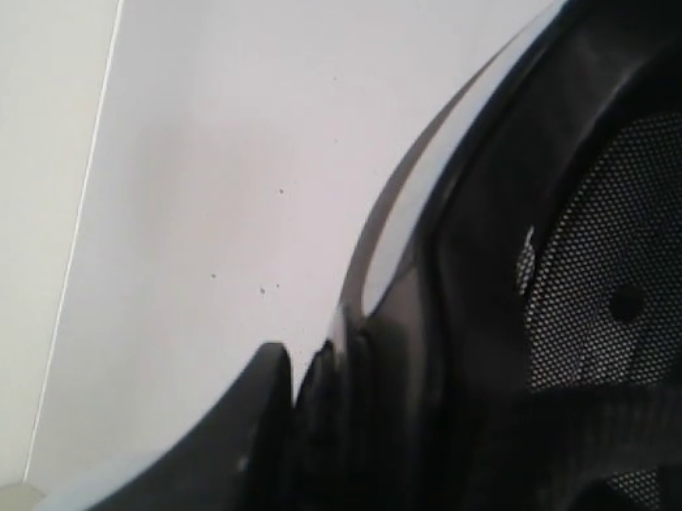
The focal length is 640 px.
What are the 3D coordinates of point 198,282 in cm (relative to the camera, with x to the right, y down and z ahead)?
(-21.0, 3.9, 96.5)

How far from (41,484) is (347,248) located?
77.2cm

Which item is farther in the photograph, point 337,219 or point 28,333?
point 28,333

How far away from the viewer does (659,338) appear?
7.19 inches

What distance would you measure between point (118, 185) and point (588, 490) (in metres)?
1.08

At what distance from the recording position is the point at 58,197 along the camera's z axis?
42.47 inches

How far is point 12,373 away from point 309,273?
617 mm

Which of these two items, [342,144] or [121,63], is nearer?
[342,144]

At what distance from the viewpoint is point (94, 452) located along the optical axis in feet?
3.61

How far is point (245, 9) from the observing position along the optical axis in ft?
2.95

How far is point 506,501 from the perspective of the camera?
0.234 ft

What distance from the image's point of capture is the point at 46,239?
109.1cm

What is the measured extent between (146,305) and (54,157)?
11.16 inches

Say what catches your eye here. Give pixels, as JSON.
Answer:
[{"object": "black helmet", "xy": [626, 256]}]

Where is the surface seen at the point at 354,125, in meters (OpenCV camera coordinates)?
(0.016, -0.164, 0.805)

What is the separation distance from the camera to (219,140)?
934mm

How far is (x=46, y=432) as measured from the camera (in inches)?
46.37
